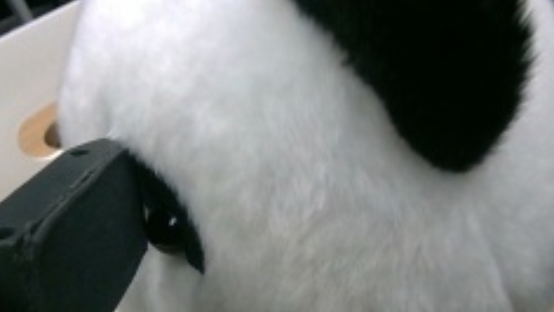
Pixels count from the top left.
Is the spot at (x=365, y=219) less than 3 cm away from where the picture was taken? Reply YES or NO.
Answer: NO
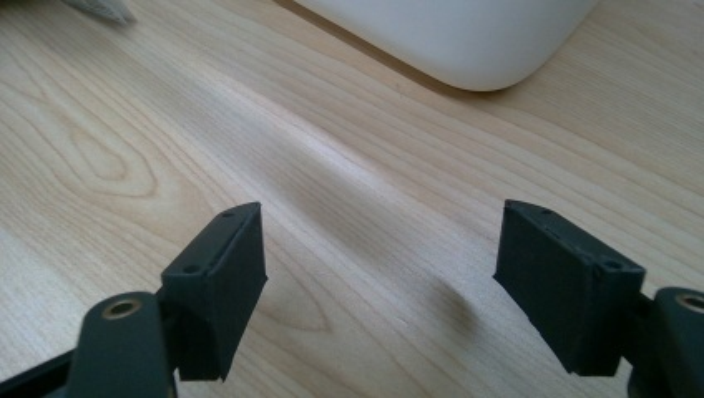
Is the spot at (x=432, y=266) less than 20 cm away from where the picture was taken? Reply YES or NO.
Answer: YES
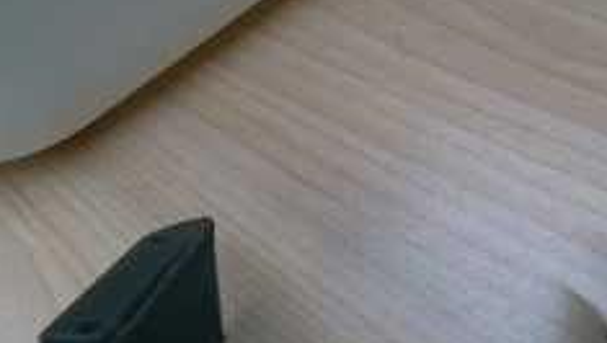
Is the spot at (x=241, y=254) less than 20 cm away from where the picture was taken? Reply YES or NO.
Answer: YES
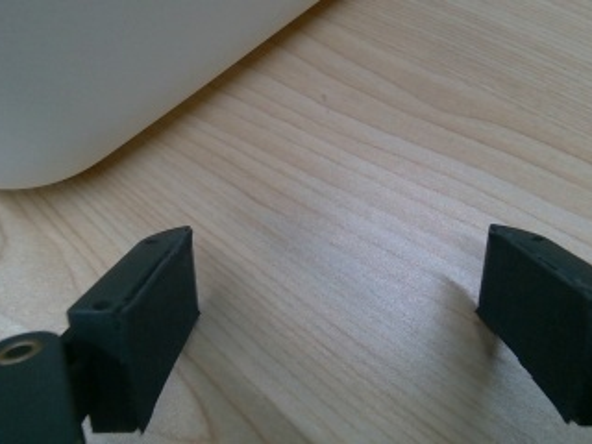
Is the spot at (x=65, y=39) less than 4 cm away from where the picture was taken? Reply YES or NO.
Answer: NO
